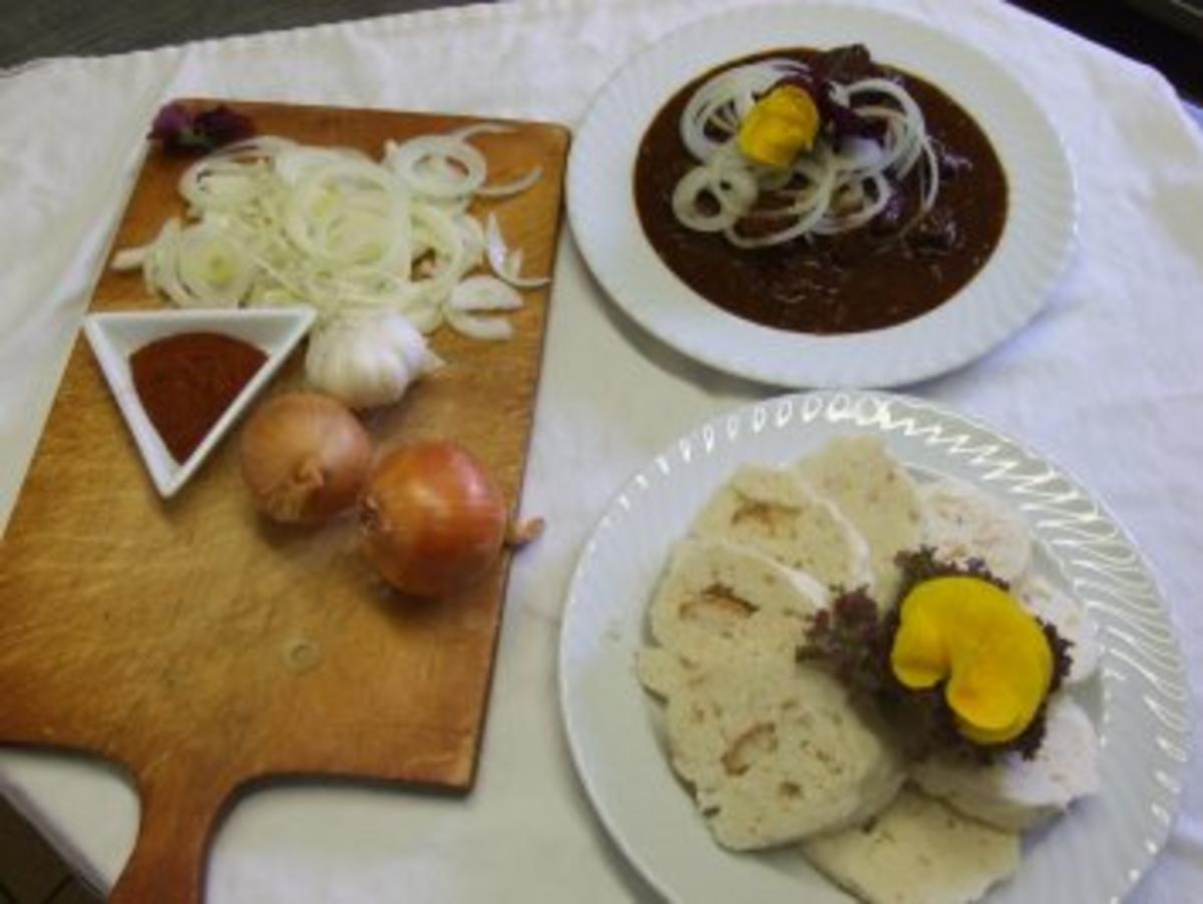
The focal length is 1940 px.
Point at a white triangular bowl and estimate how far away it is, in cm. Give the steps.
Pixel: (173, 323)
Endpoints: (118, 404), (308, 308)
Apparent span = √((308 - 118)² + (404 - 308)²) = 213 px
True span ≈ 10.1 cm
Depth = focal length · true span / apparent span = 1940 · 10.1 / 213 = 92.0 cm
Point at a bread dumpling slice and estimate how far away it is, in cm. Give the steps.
Pixel: (776, 753)
Endpoints: (666, 715), (896, 791)
Apparent span = √((896 - 666)² + (791 - 715)²) = 242 px
True span ≈ 9.7 cm
Depth = focal length · true span / apparent span = 1940 · 9.7 / 242 = 77.8 cm
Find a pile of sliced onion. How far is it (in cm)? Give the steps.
Pixel: (341, 231)
Endpoints: (120, 253), (521, 253)
Apparent span = 521 - 120 = 401 px
True span ≈ 20.0 cm
Depth = focal length · true span / apparent span = 1940 · 20.0 / 401 = 96.8 cm
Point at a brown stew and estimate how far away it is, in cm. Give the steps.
Pixel: (850, 258)
Endpoints: (649, 240), (1006, 214)
Apparent span = √((1006 - 649)² + (240 - 214)²) = 358 px
True span ≈ 17.6 cm
Depth = focal length · true span / apparent span = 1940 · 17.6 / 358 = 95.4 cm
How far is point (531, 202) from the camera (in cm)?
99.2
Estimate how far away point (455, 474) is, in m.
0.853
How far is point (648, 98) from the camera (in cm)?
102.2
